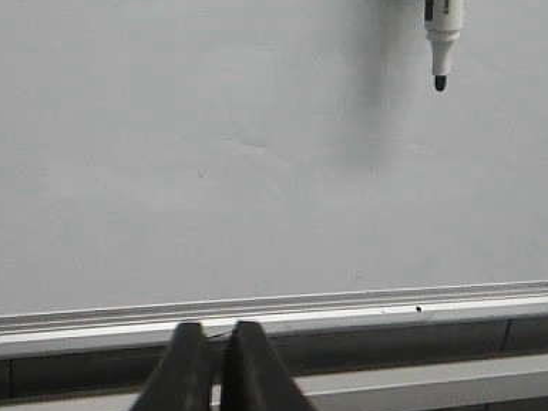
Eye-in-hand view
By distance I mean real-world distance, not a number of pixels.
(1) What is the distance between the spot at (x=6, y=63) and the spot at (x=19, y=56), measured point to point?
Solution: 0.2 inches
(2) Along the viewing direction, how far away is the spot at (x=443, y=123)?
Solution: 12.7 inches
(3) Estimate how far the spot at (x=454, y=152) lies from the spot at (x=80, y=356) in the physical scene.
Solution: 7.7 inches
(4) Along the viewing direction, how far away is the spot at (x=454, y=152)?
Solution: 13.0 inches
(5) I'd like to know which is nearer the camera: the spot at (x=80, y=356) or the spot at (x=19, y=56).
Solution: the spot at (x=19, y=56)
